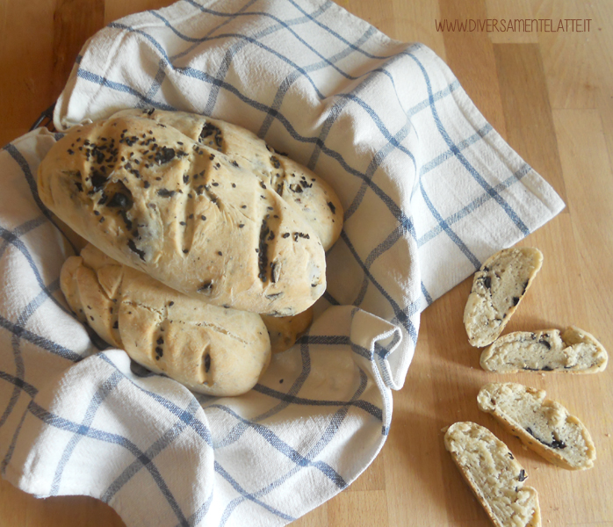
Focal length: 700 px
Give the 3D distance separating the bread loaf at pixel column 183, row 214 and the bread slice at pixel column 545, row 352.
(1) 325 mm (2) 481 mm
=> (1) 325 mm
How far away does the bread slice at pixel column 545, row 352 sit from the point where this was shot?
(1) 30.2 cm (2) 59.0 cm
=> (2) 59.0 cm
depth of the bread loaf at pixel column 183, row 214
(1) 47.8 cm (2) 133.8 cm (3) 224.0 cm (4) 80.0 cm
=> (1) 47.8 cm
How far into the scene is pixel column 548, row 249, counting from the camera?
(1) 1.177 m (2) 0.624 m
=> (2) 0.624 m
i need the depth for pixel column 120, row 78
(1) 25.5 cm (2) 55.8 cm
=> (2) 55.8 cm
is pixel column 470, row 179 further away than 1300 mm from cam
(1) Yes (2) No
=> (2) No
